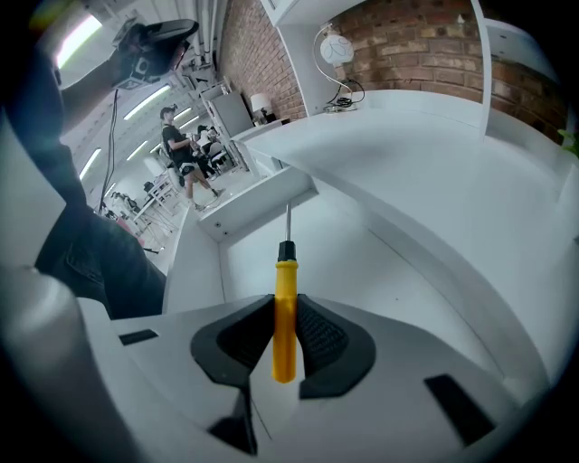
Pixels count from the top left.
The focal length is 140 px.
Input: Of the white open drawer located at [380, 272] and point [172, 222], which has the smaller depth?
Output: The white open drawer located at [380, 272].
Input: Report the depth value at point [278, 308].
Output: 10.2 cm.
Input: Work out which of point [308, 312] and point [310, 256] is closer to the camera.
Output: Point [308, 312].
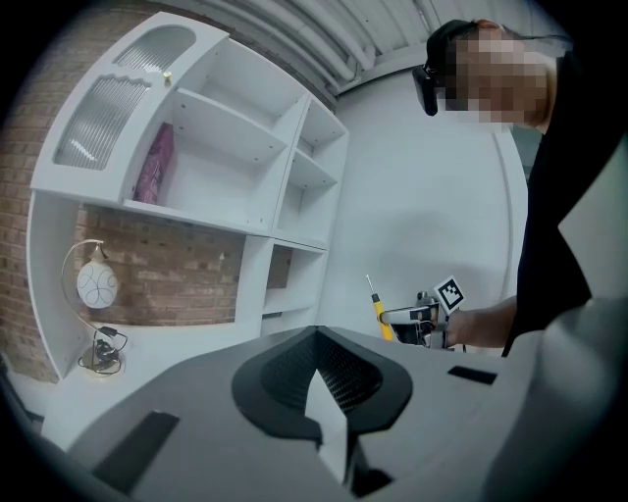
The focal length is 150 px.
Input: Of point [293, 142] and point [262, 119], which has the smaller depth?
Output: Point [293, 142].
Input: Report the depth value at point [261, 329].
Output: 72.0 cm.
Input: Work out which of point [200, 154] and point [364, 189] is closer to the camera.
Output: Point [200, 154].
